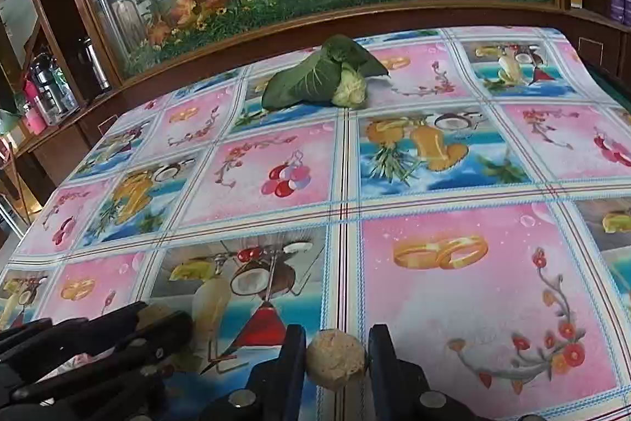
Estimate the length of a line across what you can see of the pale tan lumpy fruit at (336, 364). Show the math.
Physical size ≈ 2.3 cm
Opposite edges: (336, 328), (336, 391)
Size in pixels = 391 − 328 = 63 px
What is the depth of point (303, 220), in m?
0.22
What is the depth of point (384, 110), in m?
0.31
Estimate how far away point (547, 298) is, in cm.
14.8
